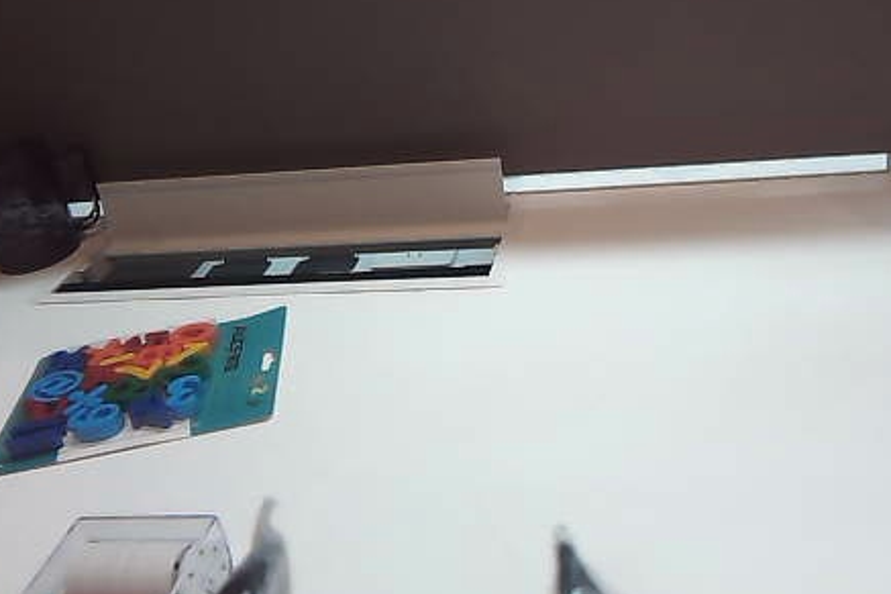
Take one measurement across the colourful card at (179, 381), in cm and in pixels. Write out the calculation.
True size ≈ 17.8 cm
Edges: (9, 416), (279, 361)
Size in pixels = √((279 − 9)² + (416 − 361)²) = 276 px
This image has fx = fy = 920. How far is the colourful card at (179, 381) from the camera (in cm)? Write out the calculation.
Distance from the camera = focal length × true size ÷ size in pixels = 920 × 17.8 ÷ 276 = 59.3 cm
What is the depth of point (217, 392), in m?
0.60
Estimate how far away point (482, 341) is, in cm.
61.2
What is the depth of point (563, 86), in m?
0.74
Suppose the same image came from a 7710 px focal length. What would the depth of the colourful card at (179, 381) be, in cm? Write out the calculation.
Distance from the camera = focal length × true size ÷ size in pixels = 7710 × 17.8 ÷ 276 = 497.2 cm
